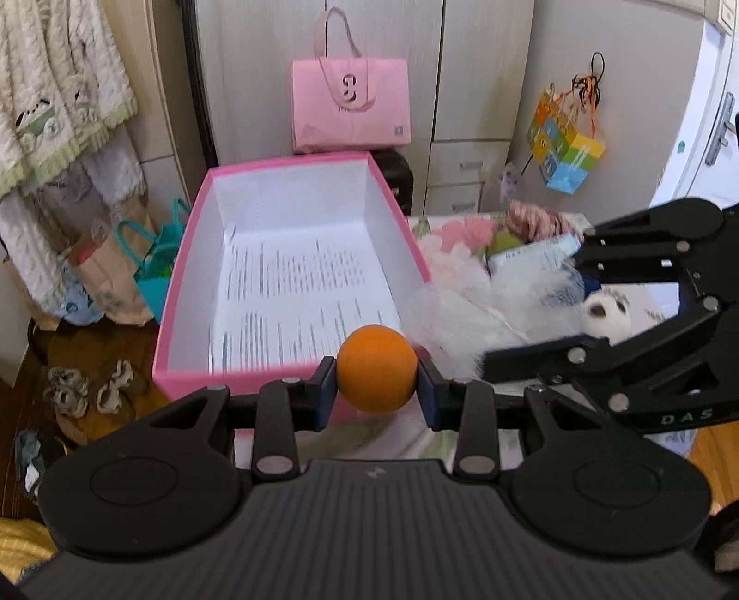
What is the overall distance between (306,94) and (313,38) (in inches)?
7.03

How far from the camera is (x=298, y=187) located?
405 millimetres

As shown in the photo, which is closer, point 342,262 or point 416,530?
point 416,530

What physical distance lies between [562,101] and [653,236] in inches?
34.35

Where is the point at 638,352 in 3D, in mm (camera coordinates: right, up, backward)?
(93, -24, -94)

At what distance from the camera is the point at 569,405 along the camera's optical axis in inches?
3.17

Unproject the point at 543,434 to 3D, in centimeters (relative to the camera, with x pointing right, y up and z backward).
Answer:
(3.8, -3.3, -6.6)

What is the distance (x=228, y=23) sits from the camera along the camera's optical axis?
25.05 inches

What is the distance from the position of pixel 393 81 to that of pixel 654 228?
0.845 metres

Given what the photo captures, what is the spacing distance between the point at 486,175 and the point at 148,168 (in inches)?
48.36

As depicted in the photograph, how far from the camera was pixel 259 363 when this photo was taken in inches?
11.99

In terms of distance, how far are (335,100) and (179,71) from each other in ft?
1.968

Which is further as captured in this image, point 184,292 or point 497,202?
point 497,202

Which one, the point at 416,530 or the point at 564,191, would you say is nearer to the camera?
the point at 416,530

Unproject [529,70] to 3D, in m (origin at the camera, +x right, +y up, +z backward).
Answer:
(0.541, 0.751, -0.940)

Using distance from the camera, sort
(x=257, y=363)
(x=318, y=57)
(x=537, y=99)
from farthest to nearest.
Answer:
1. (x=537, y=99)
2. (x=318, y=57)
3. (x=257, y=363)

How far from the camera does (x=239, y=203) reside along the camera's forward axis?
401 mm

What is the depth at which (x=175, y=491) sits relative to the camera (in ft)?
0.151

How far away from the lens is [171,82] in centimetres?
81.3

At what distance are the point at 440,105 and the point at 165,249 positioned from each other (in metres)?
0.961

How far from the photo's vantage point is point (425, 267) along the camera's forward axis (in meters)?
0.268

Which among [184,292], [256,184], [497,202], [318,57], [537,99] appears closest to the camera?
[184,292]

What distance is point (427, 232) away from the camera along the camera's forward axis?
0.470 meters
